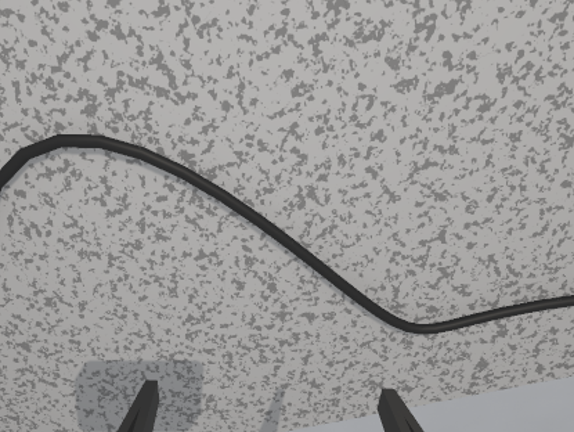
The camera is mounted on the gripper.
Tell me which of the point at (91, 396) and the point at (28, 159) is more distant from the lens. Use a full sentence. Of the point at (91, 396) and the point at (28, 159), the one with the larger depth is the point at (91, 396).
Determine the distance from the point at (223, 94) to the point at (271, 129). Use a full sentence. distance from the point at (223, 94) to the point at (271, 129) is roughly 0.024 metres
What's the camera depth reading for the point at (174, 342)? Use a full sentence. Relative to the camera, the point at (174, 342) sits at a depth of 0.214 metres.
Distance of the point at (28, 159) relative to the point at (91, 396)? Use a full sentence. Between the point at (91, 396) and the point at (28, 159), the distance is 0.144 metres.
Give the depth of the point at (223, 94) relative to the camera. Use a full sentence. Relative to the camera, the point at (223, 94) sits at a depth of 0.169 metres.
Along the viewing direction, how far away is the point at (22, 274)? Use a full sentence. Along the camera's viewing axis, the point at (22, 274) is 0.189 metres out.
